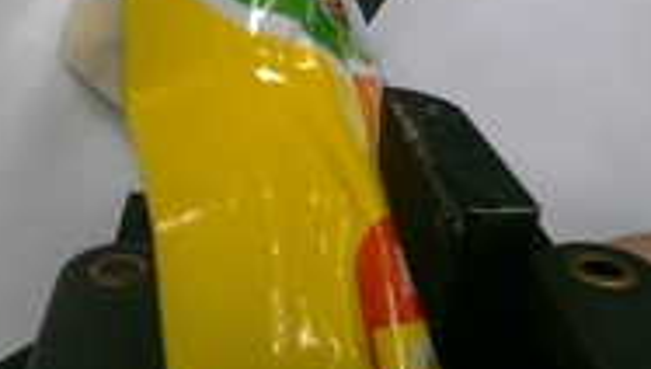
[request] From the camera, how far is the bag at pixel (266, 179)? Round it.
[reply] 7 cm.
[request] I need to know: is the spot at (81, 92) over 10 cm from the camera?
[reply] Yep.
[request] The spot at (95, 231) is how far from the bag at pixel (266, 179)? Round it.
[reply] 18 cm.
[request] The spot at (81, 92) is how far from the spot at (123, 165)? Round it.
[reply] 3 cm.
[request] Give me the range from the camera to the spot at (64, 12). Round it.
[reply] 25 cm.
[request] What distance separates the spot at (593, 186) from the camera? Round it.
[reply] 33 cm.
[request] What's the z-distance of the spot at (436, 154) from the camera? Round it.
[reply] 9 cm.
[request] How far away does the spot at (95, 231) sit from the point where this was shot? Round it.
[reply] 24 cm.
